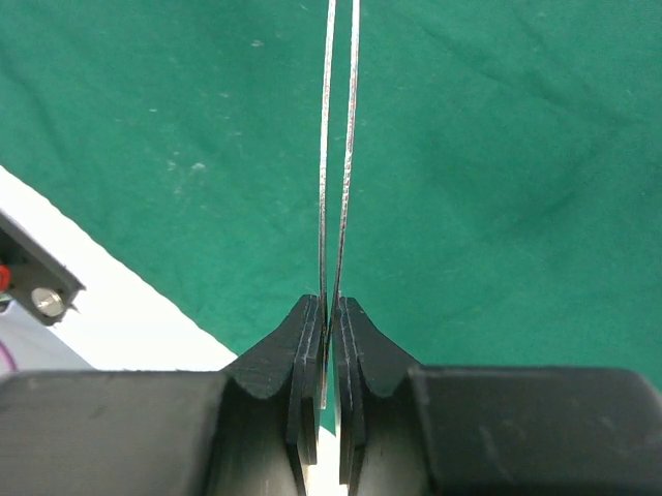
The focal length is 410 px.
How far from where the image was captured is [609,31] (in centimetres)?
19.2

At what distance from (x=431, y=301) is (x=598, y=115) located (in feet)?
0.463

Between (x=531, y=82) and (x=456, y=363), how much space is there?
185mm

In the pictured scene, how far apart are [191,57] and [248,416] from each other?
0.257 meters

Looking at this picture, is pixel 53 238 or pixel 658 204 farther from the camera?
pixel 53 238

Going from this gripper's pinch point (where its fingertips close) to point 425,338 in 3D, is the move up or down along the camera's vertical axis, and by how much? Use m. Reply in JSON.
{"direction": "down", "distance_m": 0.045}

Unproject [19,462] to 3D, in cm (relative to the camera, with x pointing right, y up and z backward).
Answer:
(-2.3, -1.6, -2.9)

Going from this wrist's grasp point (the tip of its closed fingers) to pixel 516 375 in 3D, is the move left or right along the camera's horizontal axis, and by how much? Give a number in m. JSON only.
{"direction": "right", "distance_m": 0.018}

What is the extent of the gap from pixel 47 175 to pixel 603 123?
0.375 m

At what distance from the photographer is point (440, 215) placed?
0.814 ft

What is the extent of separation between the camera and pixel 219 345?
13.40 inches

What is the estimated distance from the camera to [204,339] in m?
0.343

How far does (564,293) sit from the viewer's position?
247 mm

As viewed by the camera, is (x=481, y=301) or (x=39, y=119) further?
(x=39, y=119)

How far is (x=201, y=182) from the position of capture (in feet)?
0.922

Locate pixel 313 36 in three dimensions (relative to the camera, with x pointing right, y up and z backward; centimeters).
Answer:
(-0.8, 11.8, -22.7)

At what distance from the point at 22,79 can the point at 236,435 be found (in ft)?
1.143

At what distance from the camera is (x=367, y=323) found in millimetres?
110

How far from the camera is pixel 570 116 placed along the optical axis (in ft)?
0.688

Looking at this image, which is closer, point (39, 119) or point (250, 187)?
point (250, 187)

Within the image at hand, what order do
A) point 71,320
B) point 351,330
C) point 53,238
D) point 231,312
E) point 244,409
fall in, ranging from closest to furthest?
1. point 244,409
2. point 351,330
3. point 231,312
4. point 53,238
5. point 71,320

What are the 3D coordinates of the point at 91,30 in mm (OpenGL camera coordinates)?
(-152, 139, -258)

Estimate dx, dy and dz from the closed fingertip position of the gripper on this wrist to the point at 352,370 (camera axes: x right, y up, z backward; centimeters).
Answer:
(0.7, -0.6, 7.0)

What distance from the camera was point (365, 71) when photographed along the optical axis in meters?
0.227

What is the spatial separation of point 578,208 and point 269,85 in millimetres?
192

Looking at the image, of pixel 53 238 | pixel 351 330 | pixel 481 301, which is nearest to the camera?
pixel 351 330

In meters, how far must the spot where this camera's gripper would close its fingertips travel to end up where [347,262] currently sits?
0.129
